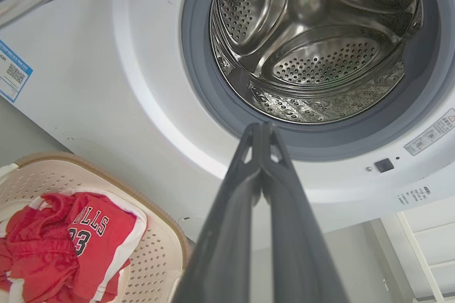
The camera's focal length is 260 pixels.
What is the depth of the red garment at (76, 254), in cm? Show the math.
Real span ≈ 17.7 cm
Edge pixels: (1, 222), (118, 273)
Span in the image = √((118 - 1)² + (273 - 222)²) = 128 px
Depth = focal length · real span / span in the image = 260 · 17.7 / 128 = 36.0 cm
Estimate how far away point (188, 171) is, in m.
0.45
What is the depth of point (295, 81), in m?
0.78
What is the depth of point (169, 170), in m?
0.45
